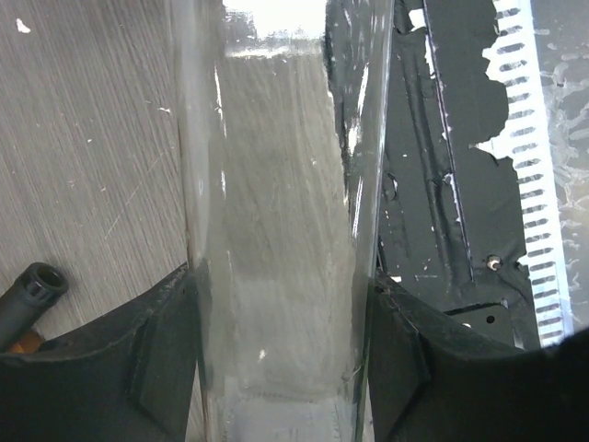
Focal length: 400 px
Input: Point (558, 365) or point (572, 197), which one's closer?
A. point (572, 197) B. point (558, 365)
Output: B
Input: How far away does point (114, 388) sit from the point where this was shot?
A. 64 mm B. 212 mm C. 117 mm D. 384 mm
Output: A
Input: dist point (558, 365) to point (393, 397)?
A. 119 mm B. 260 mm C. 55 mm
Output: C
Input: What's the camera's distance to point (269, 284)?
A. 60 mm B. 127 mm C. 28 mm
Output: B
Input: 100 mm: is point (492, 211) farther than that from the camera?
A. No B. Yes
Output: B
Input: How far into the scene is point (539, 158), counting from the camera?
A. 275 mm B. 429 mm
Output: A
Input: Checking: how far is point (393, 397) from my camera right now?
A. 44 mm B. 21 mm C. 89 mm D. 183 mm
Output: C
